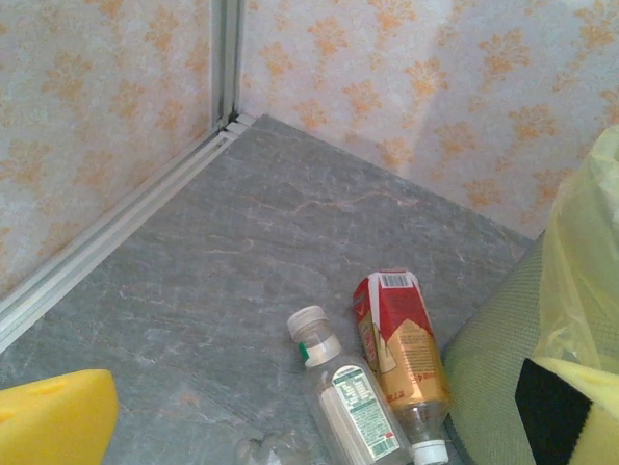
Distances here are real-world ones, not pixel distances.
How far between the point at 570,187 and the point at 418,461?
25.4 cm

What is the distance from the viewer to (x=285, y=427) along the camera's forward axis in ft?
1.26

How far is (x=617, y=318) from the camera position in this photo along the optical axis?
20.9 cm

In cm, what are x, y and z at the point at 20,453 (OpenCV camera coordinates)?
(-4.7, 3.6, 6.7)

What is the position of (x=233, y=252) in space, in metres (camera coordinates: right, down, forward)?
(-0.092, 0.024, 0.494)

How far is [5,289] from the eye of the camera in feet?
1.50

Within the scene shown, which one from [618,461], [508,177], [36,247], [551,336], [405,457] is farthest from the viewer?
[508,177]

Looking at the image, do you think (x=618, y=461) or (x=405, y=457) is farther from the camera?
(x=405, y=457)

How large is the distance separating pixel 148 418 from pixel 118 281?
0.15 metres

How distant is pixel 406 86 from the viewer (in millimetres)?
543

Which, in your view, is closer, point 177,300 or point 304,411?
point 304,411

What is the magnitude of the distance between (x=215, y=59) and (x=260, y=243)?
0.981 ft

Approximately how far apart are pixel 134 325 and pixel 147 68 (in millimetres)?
307

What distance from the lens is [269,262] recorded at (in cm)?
49.5

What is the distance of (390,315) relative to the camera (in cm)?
40.4

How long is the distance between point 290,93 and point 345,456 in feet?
1.64

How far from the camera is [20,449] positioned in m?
0.07

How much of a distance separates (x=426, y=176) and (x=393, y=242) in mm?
135

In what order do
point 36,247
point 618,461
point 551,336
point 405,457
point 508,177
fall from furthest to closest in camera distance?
point 508,177 → point 36,247 → point 405,457 → point 551,336 → point 618,461

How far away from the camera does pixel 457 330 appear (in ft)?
1.59

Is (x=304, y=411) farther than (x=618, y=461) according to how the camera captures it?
Yes

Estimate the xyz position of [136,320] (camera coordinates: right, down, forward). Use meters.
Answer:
(-0.178, 0.091, 0.420)

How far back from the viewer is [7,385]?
1.188 ft
